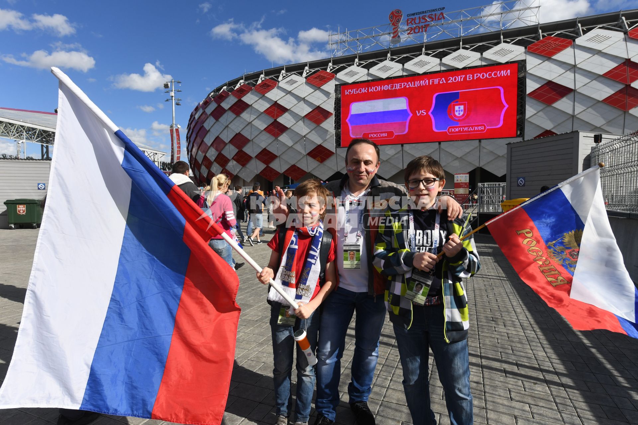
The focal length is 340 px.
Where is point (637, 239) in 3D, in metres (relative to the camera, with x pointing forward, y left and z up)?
(5.97, -5.60, -0.48)

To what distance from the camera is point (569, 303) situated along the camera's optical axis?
201 centimetres

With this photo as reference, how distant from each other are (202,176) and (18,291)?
38.8 metres

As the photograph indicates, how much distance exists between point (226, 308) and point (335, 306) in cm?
71

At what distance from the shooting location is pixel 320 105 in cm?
3170

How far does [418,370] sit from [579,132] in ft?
39.0

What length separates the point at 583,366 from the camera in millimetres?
3184

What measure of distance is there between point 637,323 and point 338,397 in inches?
72.1

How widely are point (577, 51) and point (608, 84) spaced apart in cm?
353

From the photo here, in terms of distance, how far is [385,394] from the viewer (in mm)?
2723

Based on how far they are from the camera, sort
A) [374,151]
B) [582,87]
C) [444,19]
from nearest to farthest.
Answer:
[374,151], [582,87], [444,19]

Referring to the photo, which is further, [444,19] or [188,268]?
[444,19]

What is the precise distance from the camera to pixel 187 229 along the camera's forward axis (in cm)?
200

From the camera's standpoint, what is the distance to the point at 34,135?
38469 millimetres

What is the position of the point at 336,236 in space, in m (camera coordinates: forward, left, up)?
(2.29, -0.12, -0.16)

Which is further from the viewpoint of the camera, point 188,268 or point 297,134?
point 297,134

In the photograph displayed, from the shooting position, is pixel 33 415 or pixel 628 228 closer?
pixel 33 415

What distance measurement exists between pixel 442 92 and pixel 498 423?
1963cm

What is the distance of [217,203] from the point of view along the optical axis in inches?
189

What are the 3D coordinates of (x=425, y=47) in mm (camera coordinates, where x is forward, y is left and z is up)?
(30469, -9520, 14824)

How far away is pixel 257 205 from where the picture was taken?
35.0ft

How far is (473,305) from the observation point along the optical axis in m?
5.04

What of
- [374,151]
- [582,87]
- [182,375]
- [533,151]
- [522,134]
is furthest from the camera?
[582,87]
